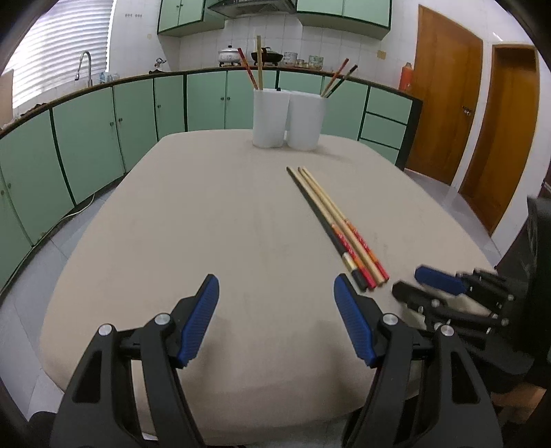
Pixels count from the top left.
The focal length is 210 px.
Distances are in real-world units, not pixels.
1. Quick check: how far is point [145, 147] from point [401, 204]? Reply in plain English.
approx 181.7 centimetres
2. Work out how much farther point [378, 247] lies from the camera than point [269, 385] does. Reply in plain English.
10.7 centimetres, approximately.
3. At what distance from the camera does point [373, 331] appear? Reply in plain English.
7.0 centimetres.
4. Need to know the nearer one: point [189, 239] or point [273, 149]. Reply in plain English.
Point [189, 239] is closer.
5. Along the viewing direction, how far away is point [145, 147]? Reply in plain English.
It's roughly 142.1 centimetres from the lens.
